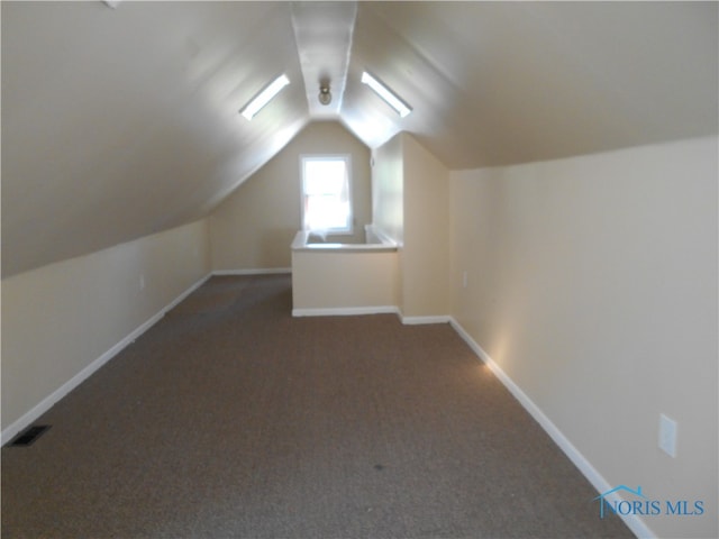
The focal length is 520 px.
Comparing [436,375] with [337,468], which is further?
[436,375]

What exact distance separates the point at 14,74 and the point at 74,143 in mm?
591

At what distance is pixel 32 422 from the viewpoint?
2783 millimetres

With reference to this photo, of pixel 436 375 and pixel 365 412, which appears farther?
pixel 436 375

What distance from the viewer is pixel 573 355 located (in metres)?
2.36

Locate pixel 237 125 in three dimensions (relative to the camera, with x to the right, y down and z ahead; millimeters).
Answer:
(-900, -1065, 3818)

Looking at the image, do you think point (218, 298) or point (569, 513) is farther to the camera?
point (218, 298)

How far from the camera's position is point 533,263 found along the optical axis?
2.80 metres

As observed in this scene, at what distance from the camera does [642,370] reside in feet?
6.01

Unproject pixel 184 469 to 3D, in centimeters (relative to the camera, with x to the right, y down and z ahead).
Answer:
(-79, 90, 233)

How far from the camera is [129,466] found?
236 cm

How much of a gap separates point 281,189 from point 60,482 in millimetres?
5675

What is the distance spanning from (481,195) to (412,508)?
2303 mm

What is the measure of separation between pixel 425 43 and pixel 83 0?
5.02 feet

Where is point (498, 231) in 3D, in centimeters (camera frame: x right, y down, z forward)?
(90, -24, 336)

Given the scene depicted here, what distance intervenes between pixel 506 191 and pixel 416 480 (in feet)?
5.94

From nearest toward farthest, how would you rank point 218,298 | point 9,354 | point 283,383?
point 9,354 → point 283,383 → point 218,298

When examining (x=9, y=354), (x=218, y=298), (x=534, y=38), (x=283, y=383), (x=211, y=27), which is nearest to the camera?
(x=534, y=38)

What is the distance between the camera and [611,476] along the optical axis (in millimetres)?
2035

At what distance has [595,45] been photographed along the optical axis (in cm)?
150

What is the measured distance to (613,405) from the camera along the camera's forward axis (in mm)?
2020

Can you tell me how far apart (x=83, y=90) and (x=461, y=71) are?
158 centimetres

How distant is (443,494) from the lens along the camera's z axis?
212cm
